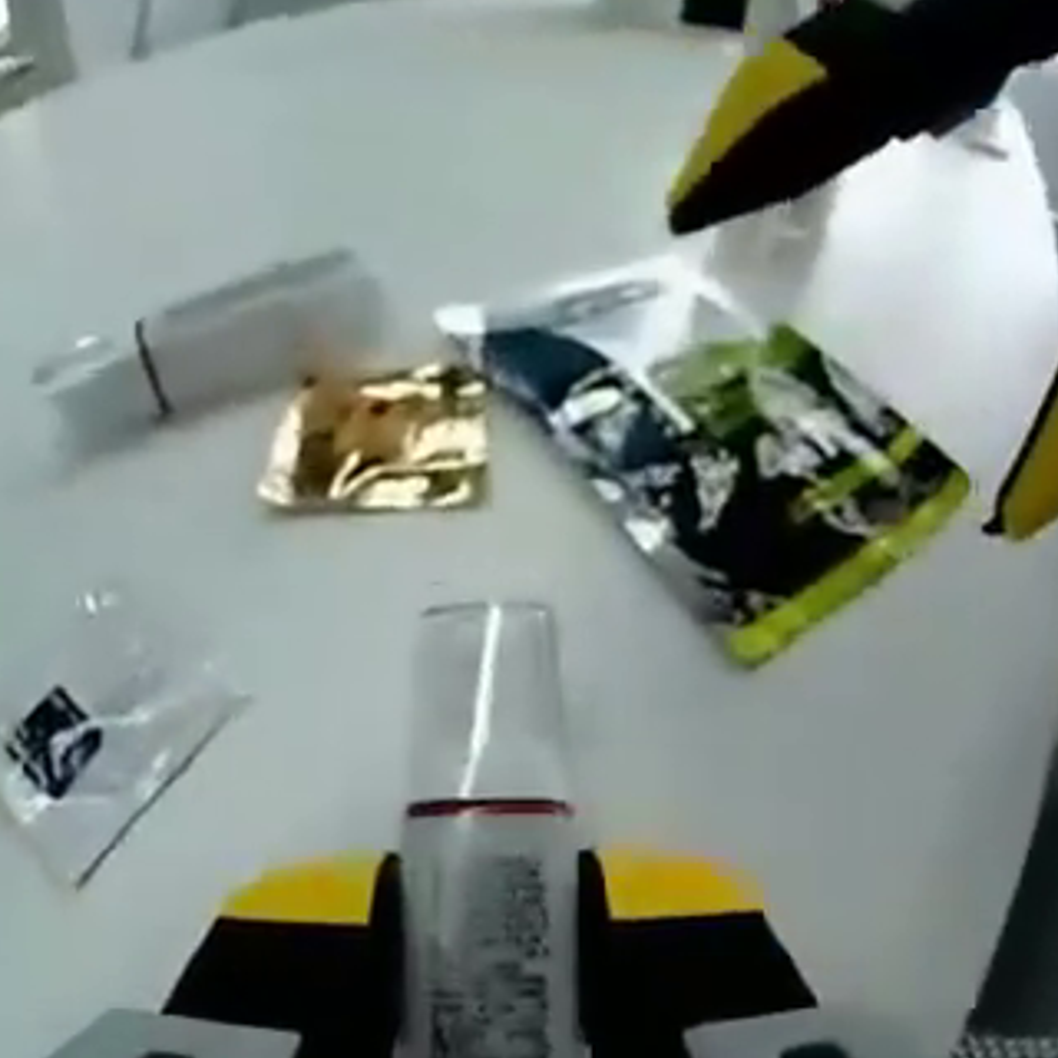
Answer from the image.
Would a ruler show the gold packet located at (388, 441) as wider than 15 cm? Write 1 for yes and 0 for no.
0
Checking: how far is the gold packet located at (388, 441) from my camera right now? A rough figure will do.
About 0.20 m
